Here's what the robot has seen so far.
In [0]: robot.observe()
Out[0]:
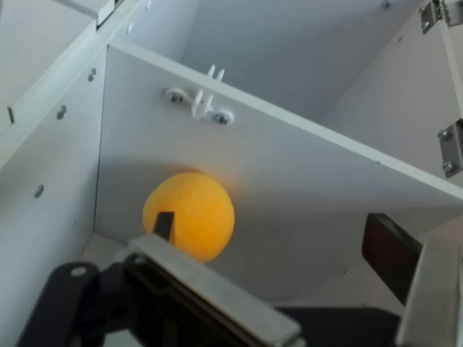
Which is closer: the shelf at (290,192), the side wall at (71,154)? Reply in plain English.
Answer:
Checking the shelf at (290,192) against the side wall at (71,154), the one with less depth is the side wall.
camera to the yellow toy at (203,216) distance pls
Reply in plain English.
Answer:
The yellow toy at (203,216) appears at a camera distance of 23.3 cm.
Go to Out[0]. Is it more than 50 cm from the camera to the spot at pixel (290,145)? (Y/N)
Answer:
N
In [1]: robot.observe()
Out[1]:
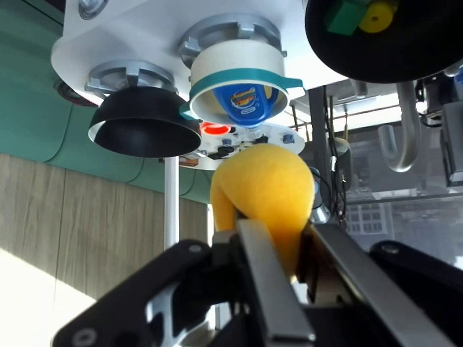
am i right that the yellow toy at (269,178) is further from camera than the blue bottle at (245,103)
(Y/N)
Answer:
N
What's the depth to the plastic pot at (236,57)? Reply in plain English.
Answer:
The plastic pot at (236,57) has a depth from the camera of 38.9 cm.
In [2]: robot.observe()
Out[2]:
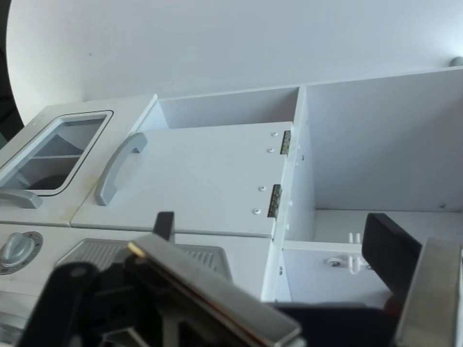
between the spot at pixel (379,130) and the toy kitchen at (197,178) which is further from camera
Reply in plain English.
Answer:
From the camera's viewpoint, the farther of the spot at pixel (379,130) and the toy kitchen at (197,178) is the spot at pixel (379,130).
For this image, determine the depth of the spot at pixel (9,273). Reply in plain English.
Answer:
From the lens, the spot at pixel (9,273) is about 35.2 cm away.
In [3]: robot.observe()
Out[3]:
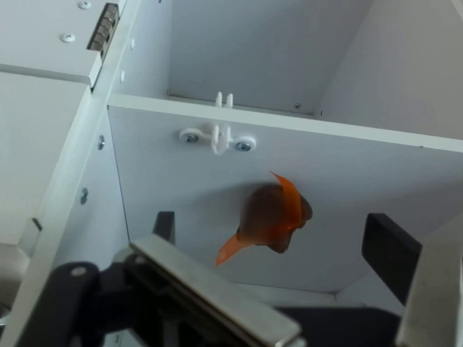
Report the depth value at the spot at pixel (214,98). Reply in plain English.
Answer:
The depth of the spot at pixel (214,98) is 56.8 cm.
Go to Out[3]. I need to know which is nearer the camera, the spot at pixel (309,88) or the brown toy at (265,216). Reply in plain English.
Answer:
Comparing the spot at pixel (309,88) and the brown toy at (265,216), the smaller distance from the camera belongs to the brown toy at (265,216).
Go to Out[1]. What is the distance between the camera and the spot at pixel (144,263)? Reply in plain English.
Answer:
The z-distance from the camera to the spot at pixel (144,263) is 312.0 cm.
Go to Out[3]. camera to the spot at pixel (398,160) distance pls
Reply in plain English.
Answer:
Relative to the camera, the spot at pixel (398,160) sits at a depth of 21.1 cm.
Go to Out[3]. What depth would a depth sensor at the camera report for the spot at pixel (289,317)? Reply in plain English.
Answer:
The spot at pixel (289,317) is at a depth of 8.1 cm.
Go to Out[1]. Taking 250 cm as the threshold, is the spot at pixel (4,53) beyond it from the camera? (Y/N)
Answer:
N
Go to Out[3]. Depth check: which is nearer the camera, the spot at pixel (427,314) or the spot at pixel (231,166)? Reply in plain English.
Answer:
Of the spot at pixel (231,166) and the spot at pixel (427,314), the one nearer the lens is the spot at pixel (427,314).
